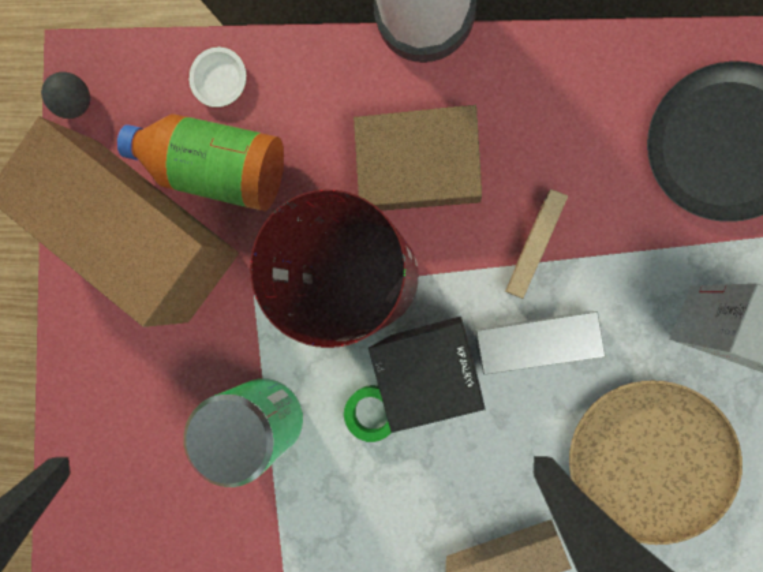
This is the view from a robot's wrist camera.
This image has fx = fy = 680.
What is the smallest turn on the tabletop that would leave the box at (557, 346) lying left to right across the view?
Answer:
Approximately 9°.
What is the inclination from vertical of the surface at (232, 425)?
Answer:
Approximately 90°.
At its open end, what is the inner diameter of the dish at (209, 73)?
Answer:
Approximately 0.046 metres.
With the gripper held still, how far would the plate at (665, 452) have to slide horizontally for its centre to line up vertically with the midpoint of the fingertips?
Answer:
Approximately 0.223 metres.
